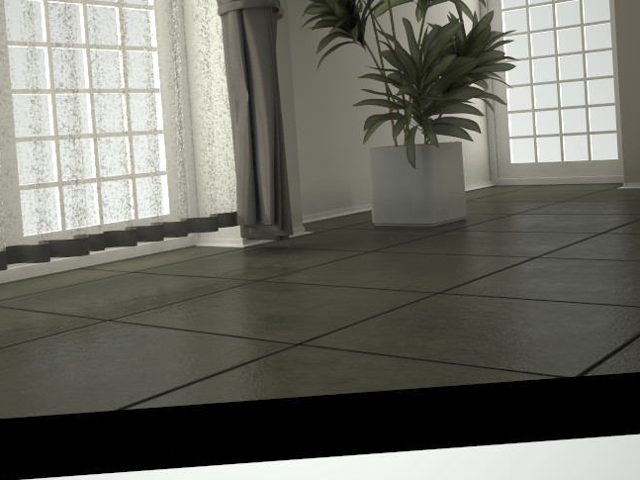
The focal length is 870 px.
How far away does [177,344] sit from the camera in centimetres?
190

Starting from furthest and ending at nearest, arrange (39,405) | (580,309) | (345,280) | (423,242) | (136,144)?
(423,242), (136,144), (345,280), (580,309), (39,405)

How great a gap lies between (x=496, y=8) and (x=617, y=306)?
4155mm

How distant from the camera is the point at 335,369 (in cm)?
163

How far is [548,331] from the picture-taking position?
5.99 feet

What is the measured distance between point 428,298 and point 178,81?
1.36 m

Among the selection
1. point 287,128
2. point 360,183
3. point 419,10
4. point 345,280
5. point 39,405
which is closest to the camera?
point 39,405

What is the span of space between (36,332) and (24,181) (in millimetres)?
706

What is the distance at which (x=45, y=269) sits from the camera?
3077mm

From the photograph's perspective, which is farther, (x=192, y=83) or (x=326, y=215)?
(x=326, y=215)

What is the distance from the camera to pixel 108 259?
3.30m

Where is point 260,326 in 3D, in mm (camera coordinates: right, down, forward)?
(-138, 198, 2037)

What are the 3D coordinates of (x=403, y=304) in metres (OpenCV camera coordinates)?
(0.20, 0.16, 2.19)

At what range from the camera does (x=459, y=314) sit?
2.03m

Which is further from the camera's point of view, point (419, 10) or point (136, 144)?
point (419, 10)

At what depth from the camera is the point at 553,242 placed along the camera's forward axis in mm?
3082

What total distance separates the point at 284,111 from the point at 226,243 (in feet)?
2.08

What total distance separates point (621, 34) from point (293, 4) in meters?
1.98

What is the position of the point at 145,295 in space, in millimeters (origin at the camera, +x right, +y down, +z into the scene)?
(-508, 162, 2545)

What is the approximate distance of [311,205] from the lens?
440cm

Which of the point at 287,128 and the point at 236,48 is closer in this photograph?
the point at 236,48

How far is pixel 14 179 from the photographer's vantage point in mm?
2671

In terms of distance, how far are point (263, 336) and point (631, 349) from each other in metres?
0.74
